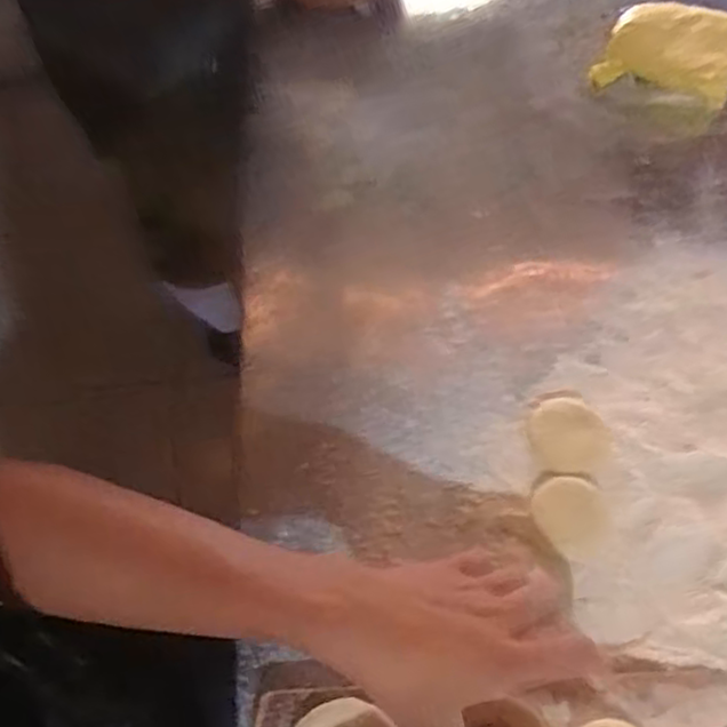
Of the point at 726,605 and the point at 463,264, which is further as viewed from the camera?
the point at 463,264

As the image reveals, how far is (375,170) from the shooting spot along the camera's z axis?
637 millimetres

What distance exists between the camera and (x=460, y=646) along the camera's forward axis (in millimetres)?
392

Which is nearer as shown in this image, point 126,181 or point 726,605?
point 726,605

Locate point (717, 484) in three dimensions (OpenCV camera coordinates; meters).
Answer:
(0.230, 0.079, 0.515)

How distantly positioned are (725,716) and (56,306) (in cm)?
149.6

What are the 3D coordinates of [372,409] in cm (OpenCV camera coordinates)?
(0.6, 3.3, 56.2)

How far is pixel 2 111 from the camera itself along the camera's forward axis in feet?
5.323

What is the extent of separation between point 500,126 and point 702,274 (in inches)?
8.05

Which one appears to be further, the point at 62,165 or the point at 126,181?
the point at 62,165

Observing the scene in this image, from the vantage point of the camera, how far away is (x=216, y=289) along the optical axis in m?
1.213

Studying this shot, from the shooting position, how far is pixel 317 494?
533 millimetres

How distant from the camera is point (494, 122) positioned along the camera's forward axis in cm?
66.4

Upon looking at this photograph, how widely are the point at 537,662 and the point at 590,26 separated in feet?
1.773

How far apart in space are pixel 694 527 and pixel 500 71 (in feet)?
1.339

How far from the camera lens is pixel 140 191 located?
3.540 ft

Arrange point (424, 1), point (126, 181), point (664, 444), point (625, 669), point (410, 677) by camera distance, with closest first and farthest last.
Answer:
point (410, 677) < point (625, 669) < point (664, 444) < point (424, 1) < point (126, 181)

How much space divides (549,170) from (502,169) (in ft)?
0.125

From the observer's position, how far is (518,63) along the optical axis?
2.236 ft

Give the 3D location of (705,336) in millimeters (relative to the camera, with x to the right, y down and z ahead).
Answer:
(246, -19, 568)

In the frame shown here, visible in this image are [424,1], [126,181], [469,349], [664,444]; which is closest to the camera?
[664,444]

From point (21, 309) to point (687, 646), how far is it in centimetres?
153.8

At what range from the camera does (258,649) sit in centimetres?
49.6
